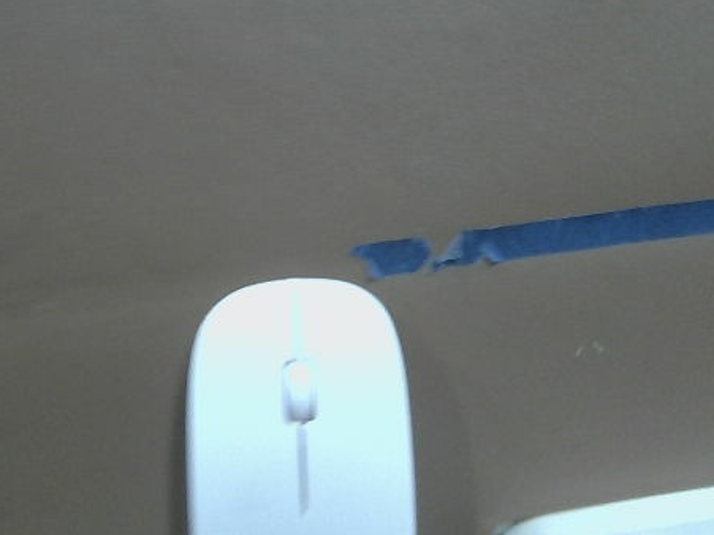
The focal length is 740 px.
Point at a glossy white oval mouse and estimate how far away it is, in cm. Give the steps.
Location: (300, 462)
Opposite edges: (187, 433), (410, 433)
Apparent span = 410 - 187 = 223 px
Real span ≈ 5.9 cm
Distance from the camera = focal length * real span / apparent span = 740 * 5.9 / 223 = 19.6 cm
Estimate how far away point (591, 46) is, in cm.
20.8
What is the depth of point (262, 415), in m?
0.191
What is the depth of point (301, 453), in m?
0.191
